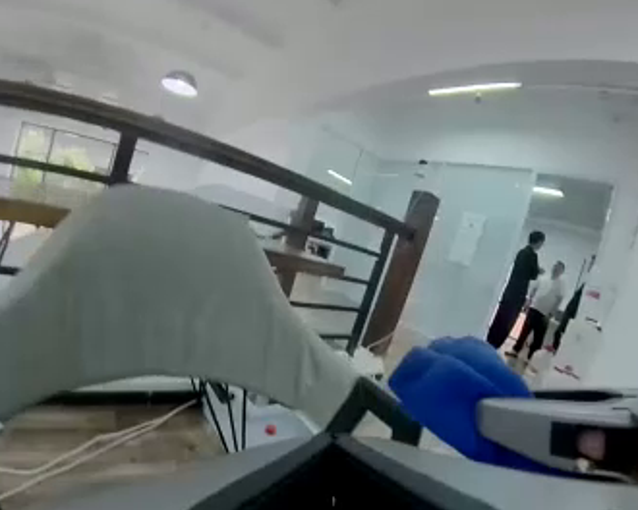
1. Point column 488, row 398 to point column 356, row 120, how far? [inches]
I get 173.5 in.
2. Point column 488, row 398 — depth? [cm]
Looks like 16.1 cm.
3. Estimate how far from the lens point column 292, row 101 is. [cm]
It's about 328.3 cm away.
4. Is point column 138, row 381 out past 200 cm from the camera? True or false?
False.
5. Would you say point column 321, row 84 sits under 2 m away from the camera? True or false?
False.
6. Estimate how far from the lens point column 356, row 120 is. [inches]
Point column 356, row 120 sits about 159.6 in away.
